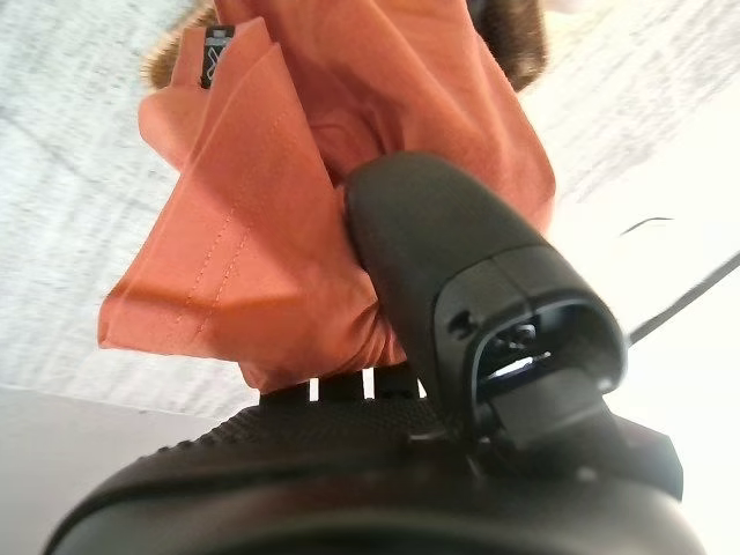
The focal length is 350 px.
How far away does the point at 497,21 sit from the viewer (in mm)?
491

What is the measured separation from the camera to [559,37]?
85.8 centimetres

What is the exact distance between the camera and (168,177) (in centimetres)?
71.4

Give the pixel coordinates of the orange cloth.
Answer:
[288,197]

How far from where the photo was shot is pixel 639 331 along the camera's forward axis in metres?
1.943

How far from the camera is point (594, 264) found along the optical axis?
149.0cm
